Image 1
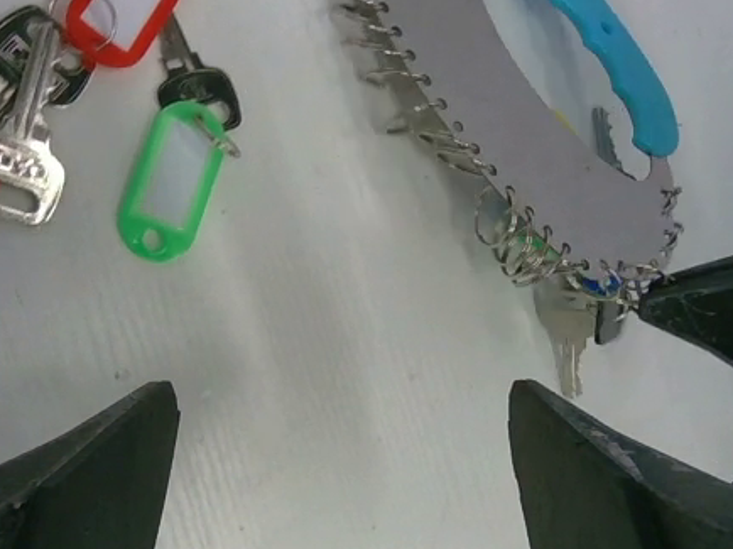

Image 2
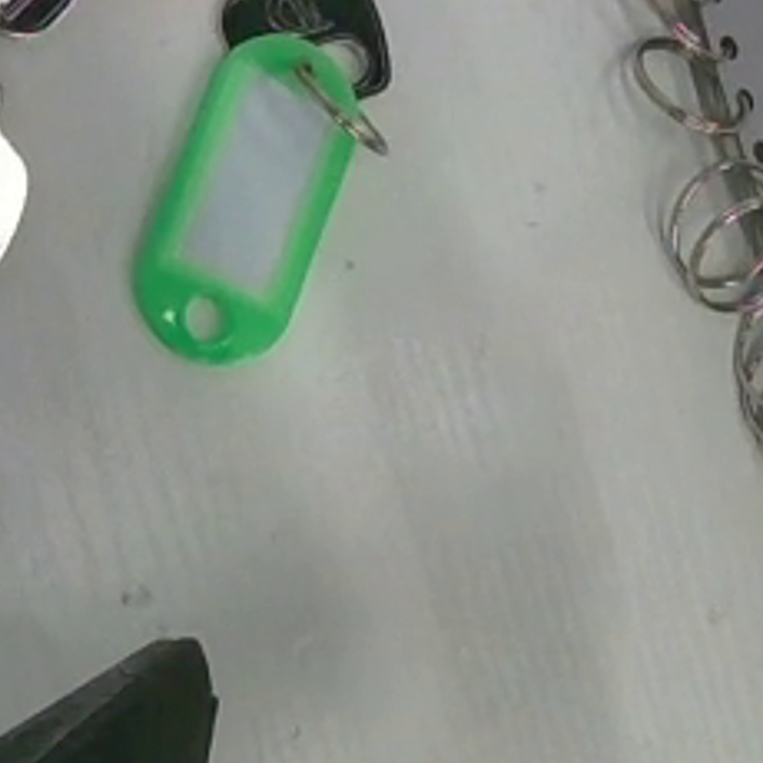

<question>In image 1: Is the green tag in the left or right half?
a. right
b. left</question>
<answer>b. left</answer>
